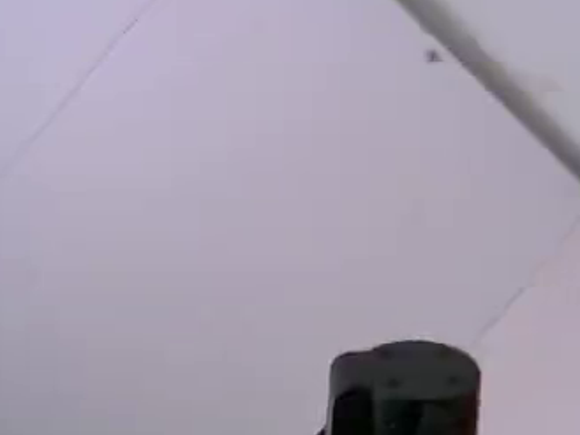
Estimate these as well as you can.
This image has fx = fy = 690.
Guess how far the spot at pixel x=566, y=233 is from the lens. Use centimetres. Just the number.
93
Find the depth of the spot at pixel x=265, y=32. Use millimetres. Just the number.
860
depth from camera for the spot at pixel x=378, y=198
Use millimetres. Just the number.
898
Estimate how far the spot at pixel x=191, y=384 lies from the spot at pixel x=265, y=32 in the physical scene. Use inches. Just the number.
18
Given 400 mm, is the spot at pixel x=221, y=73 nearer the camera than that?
nope
